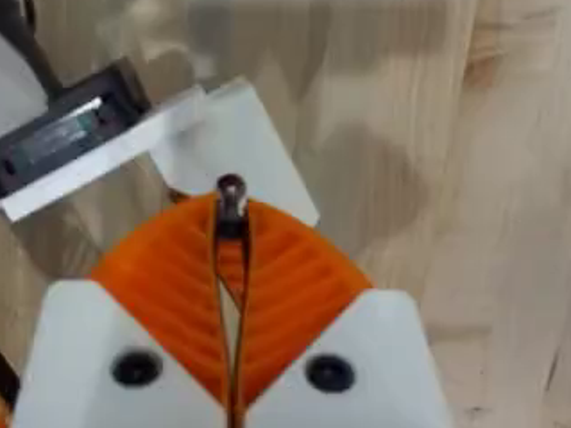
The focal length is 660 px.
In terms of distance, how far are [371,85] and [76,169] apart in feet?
0.762

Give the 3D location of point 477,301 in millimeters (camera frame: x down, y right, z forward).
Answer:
(55, 119, 429)

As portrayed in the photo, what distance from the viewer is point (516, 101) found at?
0.393 m

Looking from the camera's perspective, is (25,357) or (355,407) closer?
(355,407)

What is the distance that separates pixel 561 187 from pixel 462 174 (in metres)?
0.059

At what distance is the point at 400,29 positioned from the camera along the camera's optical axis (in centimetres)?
37.7

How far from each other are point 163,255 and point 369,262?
0.262 meters

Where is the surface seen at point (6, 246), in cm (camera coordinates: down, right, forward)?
(2.1, -17.7, 40.0)

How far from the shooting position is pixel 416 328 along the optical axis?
15.5cm

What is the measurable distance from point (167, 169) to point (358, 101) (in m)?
0.202

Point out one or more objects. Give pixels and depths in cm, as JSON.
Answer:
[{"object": "small dark screw", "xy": [228, 205], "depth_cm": 18.7}, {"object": "black holder", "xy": [0, 163], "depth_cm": 18.9}]

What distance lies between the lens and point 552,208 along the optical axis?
1.355 feet

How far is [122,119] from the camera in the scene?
0.193m

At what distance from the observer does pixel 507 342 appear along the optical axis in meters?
0.439

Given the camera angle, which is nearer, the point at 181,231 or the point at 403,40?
the point at 181,231

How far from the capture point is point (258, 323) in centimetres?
16.2

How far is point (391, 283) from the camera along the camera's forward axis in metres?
0.422
